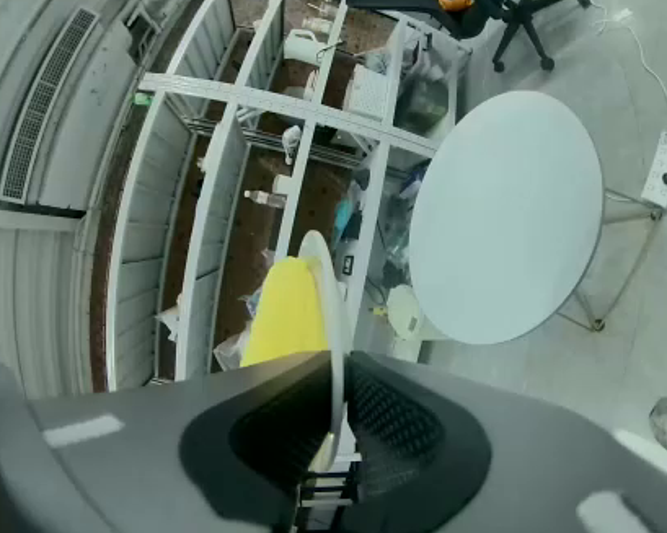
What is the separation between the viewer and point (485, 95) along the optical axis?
1.134 m

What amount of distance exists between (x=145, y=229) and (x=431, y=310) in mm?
1562

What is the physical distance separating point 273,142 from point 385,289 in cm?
132.6

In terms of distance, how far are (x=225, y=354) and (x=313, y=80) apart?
1571mm

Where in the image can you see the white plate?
(333, 294)

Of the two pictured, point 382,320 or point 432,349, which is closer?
point 432,349

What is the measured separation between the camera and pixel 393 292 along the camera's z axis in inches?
50.18

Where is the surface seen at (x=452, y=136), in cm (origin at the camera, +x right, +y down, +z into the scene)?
(28.8, -30.9, 50.4)

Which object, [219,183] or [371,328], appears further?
[371,328]

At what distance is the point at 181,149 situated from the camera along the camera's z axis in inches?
57.01

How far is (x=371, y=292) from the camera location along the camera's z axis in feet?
6.014

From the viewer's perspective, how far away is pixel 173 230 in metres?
1.623

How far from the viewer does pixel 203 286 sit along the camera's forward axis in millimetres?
1328

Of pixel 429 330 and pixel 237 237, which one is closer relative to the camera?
pixel 429 330

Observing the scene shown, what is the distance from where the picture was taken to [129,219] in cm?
108.3

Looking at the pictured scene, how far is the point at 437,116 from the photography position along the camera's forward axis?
1.307 metres

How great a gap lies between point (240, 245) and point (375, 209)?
104.0 centimetres

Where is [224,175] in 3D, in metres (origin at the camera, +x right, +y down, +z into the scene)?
(-0.607, -0.490, 1.239)
